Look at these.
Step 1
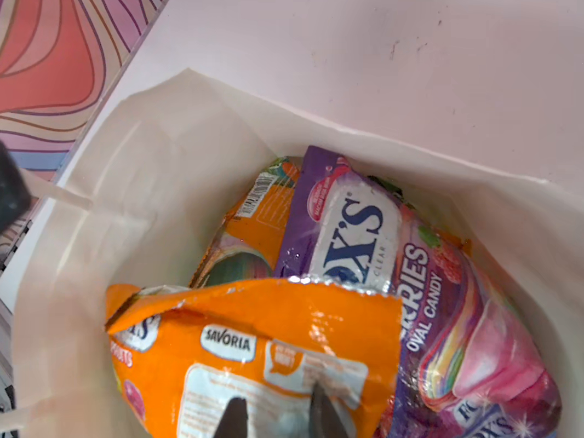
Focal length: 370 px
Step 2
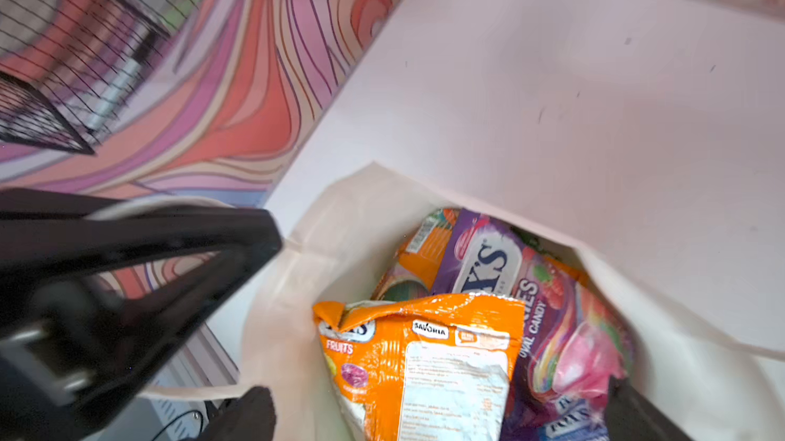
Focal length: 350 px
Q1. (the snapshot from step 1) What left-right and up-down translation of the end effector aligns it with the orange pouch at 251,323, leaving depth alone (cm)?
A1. 0.5 cm to the left, 0.9 cm up.

